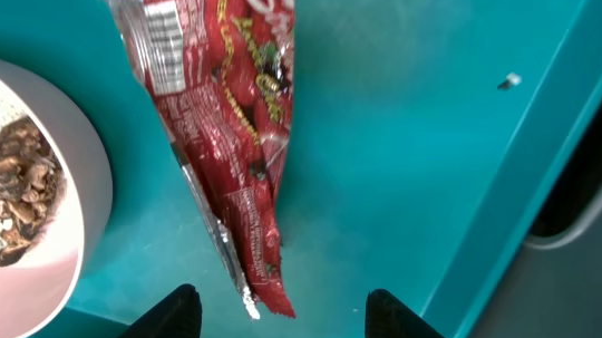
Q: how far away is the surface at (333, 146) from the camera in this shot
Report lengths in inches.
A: 6.4 in
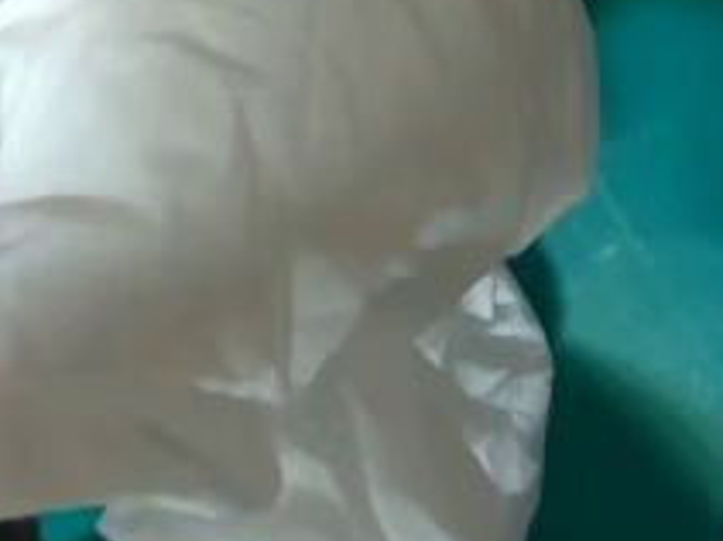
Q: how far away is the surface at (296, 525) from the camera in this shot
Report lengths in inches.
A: 4.1 in
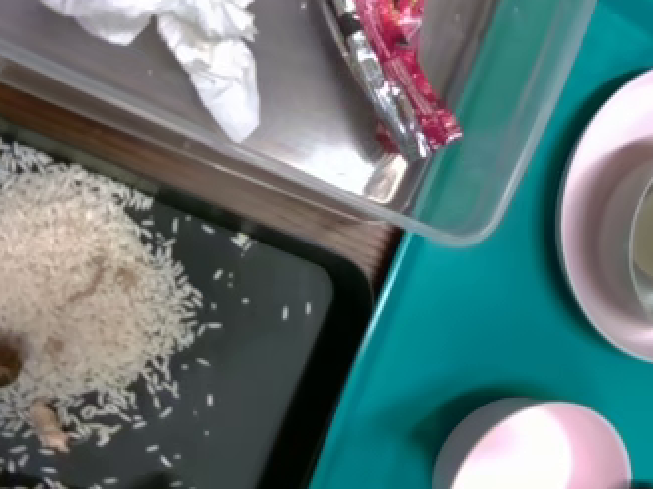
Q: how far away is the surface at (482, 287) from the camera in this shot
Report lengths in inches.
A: 14.7 in
